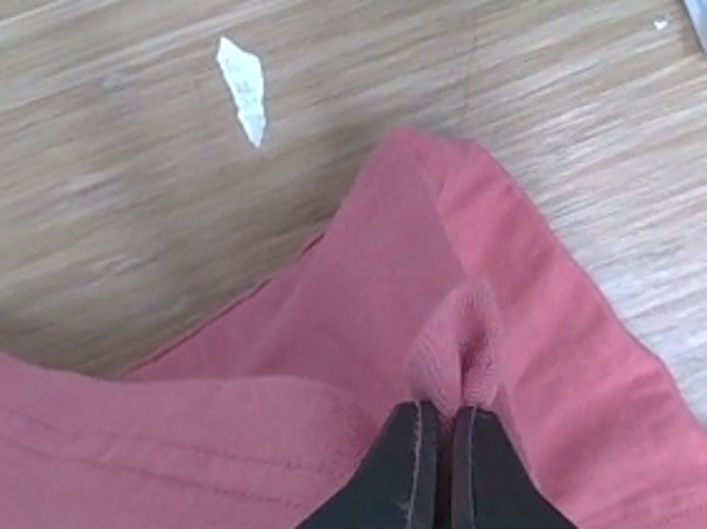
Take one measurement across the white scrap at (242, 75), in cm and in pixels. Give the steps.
Real span: about 2.7 cm
Edges: (231, 40), (263, 135)
Apparent span = sqrt((263 - 231)^2 + (135 - 40)^2) = 100 px
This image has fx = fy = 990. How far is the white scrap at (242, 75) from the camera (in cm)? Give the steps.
Distance from the camera = focal length * real span / apparent span = 990 * 2.7 / 100 = 26.7 cm
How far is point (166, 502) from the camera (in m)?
0.224
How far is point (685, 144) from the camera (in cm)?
28.2
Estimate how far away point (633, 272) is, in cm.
28.3
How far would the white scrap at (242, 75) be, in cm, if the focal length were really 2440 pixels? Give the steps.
Distance from the camera = focal length * real span / apparent span = 2440 * 2.7 / 100 = 65.9 cm
